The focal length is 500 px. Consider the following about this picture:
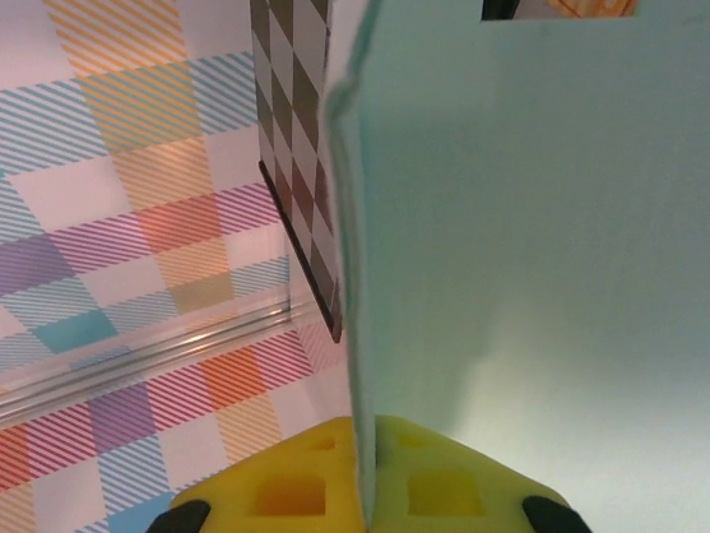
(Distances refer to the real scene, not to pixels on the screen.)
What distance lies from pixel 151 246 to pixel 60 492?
40.0cm

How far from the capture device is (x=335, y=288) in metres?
0.327

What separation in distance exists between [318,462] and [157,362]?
0.801 m

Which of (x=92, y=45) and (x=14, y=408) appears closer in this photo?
(x=92, y=45)

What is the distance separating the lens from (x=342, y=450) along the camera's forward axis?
0.077 meters

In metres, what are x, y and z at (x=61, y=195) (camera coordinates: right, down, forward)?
(-0.285, -0.069, 0.483)

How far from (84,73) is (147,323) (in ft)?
1.430

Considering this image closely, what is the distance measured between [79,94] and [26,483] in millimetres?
596

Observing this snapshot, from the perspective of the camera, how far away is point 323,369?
0.698m

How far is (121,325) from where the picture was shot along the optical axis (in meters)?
0.721

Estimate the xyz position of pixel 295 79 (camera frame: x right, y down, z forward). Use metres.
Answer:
(-0.033, -0.103, 0.273)

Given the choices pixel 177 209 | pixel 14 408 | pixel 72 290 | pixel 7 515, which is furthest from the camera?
pixel 14 408

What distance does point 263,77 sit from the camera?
0.338 metres

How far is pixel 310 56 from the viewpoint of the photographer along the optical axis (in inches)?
9.37

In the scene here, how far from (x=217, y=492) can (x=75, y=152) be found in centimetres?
46.7

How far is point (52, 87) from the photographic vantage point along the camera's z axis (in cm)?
38.9

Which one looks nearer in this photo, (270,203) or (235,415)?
(270,203)

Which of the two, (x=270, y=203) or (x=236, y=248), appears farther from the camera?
(x=236, y=248)

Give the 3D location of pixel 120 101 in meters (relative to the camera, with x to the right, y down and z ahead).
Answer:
(-0.200, -0.141, 0.422)

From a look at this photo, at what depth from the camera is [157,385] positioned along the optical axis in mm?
802

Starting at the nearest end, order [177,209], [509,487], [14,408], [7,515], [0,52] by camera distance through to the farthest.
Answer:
[509,487], [0,52], [177,209], [7,515], [14,408]

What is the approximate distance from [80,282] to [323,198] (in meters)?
0.449

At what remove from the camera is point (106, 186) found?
0.495m
